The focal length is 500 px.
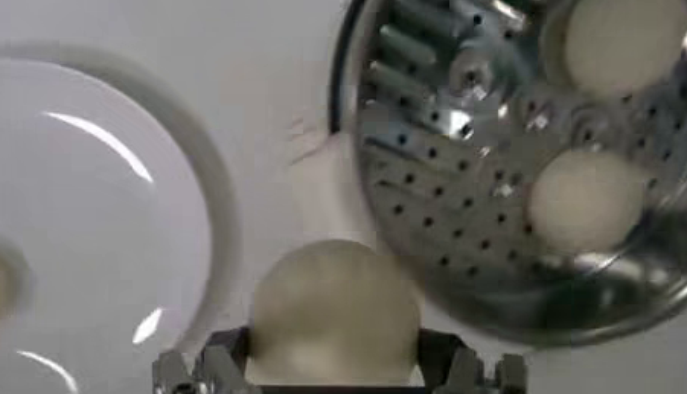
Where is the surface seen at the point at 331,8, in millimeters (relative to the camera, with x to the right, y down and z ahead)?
(-12, -172, 465)

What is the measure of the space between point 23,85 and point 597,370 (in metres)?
0.676

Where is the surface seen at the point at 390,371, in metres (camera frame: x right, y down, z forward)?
(0.020, 0.077, 0.219)

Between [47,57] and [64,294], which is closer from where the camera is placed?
[47,57]

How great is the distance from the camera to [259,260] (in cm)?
49.6

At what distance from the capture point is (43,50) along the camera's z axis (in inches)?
16.59

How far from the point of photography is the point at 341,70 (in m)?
0.315

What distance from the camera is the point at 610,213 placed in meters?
0.343

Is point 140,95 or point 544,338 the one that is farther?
point 140,95

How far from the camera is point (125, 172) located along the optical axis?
1.468 feet

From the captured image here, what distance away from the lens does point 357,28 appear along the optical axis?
31.4 cm

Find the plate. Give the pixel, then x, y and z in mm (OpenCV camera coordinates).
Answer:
[105,228], at (-226, 30, 457)

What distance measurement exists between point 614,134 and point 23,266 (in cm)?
51.9

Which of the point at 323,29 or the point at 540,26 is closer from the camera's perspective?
the point at 540,26

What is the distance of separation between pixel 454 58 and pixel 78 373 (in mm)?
457

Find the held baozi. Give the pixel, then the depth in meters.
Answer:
(331, 314), 0.220 meters

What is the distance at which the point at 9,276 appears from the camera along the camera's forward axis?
0.447 m

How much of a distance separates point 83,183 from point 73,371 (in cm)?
19.5

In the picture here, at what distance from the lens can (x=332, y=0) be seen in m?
0.464
